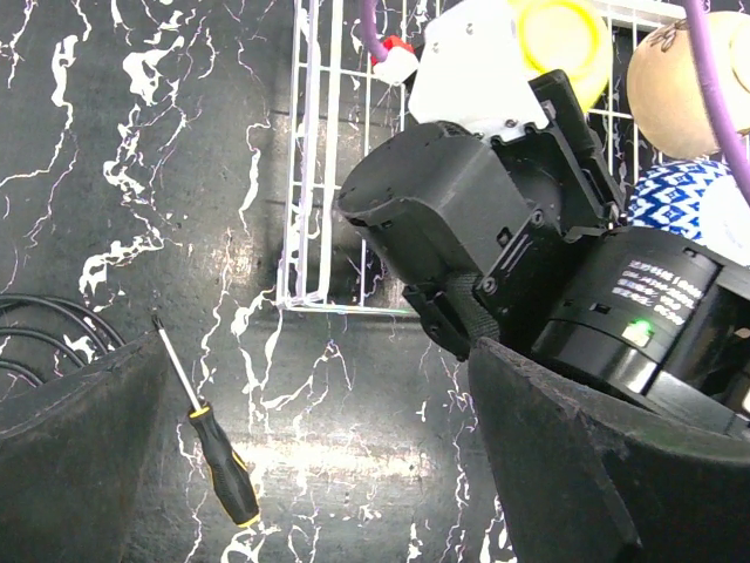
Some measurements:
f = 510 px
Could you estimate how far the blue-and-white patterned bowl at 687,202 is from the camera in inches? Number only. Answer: 14.9
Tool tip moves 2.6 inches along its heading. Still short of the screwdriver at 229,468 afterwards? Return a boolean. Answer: false
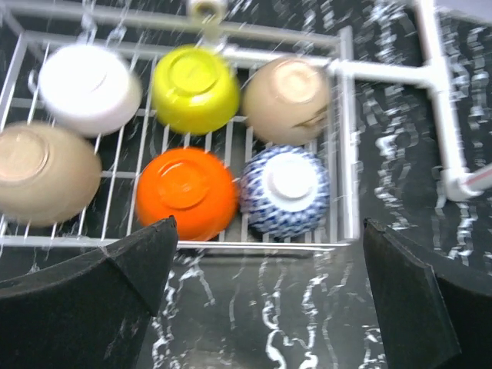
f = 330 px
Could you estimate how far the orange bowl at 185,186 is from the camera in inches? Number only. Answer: 13.8
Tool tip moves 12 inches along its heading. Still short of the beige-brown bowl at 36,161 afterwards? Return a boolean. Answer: false
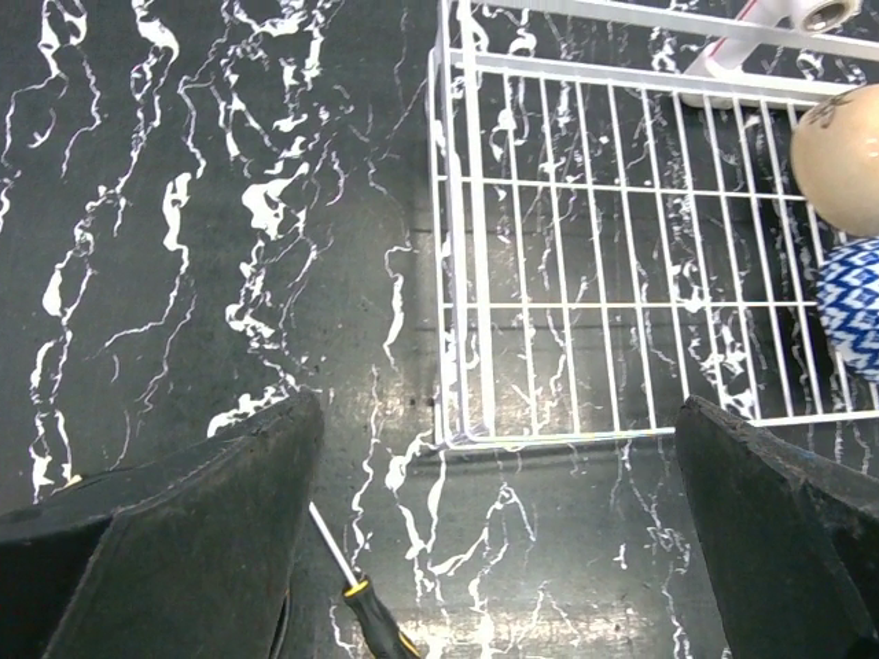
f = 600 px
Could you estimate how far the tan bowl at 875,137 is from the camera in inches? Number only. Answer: 16.1
